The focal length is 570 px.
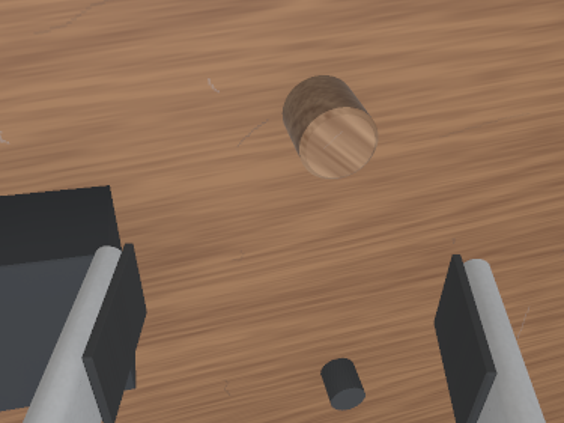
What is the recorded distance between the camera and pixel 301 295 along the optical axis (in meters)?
0.217

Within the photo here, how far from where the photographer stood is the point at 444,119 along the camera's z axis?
18.3 centimetres

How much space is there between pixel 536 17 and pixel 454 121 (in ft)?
0.124

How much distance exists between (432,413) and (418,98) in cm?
18.3

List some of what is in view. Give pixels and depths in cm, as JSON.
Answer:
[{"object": "cylinder", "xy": [330, 127], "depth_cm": 14.7}, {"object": "cap", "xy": [342, 384], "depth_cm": 23.5}]

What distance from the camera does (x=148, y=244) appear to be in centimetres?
18.6

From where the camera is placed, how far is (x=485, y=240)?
0.221 meters

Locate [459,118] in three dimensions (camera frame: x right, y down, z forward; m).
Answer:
(0.058, -0.030, 0.184)

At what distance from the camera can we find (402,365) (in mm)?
259

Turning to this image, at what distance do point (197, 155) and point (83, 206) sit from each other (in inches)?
1.41

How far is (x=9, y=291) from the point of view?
0.145 m

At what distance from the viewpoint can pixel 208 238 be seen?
190 millimetres

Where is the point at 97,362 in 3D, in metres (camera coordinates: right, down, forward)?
(-0.028, 0.023, 0.087)

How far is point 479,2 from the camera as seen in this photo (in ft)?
0.529

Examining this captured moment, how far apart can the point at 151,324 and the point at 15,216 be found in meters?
0.070
